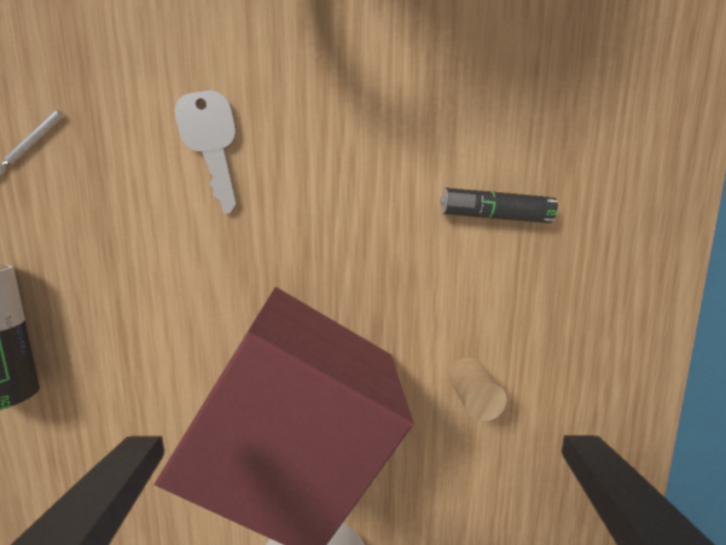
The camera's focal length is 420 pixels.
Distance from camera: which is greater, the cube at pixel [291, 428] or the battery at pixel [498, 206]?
The battery
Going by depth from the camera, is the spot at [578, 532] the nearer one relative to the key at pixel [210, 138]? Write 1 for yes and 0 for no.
0
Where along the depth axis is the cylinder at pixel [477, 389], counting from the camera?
161 mm
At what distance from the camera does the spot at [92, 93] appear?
154 mm
